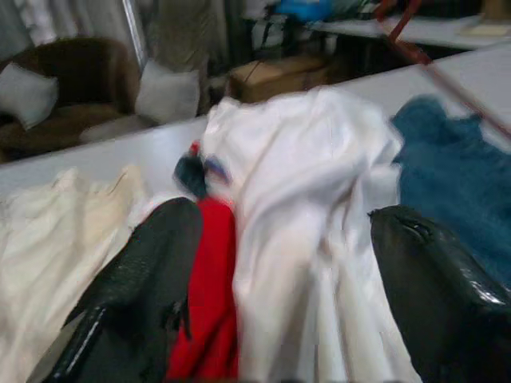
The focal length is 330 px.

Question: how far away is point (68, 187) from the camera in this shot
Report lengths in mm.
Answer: 346

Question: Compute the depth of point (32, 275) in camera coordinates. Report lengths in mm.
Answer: 253

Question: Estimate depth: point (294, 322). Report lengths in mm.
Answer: 132

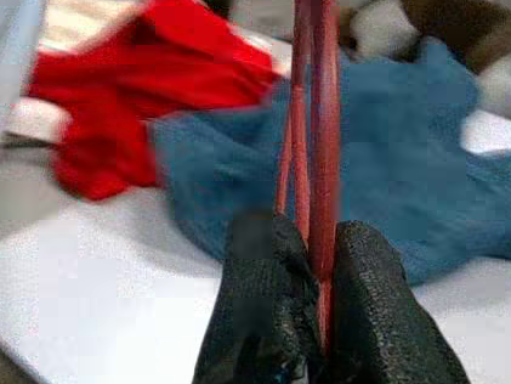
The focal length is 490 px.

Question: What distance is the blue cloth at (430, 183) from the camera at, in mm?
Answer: 367

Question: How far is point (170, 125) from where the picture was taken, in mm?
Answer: 339

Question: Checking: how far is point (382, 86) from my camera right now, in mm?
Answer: 397

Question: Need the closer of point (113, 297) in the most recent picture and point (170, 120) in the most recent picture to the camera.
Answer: point (113, 297) in the most recent picture

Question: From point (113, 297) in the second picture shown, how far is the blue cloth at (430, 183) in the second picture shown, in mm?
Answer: 238

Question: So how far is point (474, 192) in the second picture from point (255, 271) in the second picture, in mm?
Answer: 336

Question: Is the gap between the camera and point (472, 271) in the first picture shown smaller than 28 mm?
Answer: no

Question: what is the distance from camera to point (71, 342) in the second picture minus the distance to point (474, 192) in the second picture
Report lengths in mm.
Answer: -117

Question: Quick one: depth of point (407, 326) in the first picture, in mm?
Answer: 79

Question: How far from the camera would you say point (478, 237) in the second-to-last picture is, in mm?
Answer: 217

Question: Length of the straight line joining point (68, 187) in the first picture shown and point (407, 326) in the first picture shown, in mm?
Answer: 360

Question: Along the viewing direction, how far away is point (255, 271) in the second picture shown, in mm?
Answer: 68

